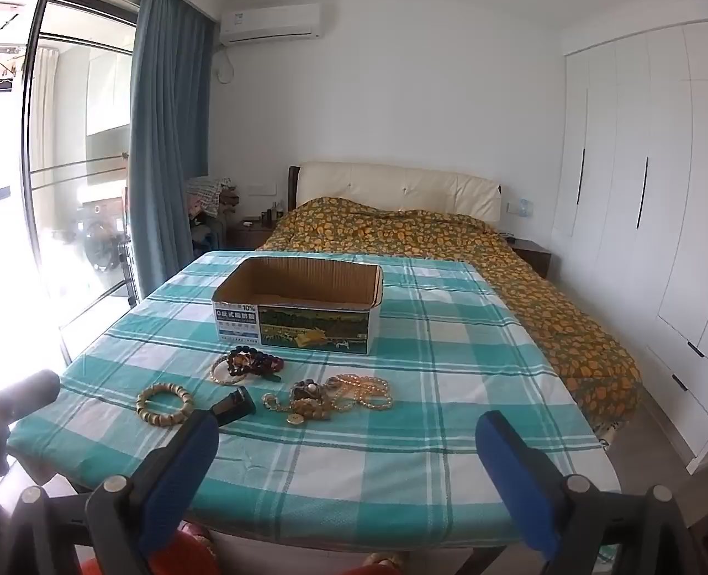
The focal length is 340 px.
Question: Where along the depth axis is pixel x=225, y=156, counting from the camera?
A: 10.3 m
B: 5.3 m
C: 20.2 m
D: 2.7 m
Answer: D

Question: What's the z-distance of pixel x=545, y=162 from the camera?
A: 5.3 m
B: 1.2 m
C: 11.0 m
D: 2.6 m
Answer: D

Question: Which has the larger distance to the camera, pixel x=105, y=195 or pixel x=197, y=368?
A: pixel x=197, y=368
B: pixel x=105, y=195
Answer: B

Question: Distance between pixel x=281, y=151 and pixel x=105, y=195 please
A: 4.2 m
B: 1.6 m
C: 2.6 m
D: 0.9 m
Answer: B

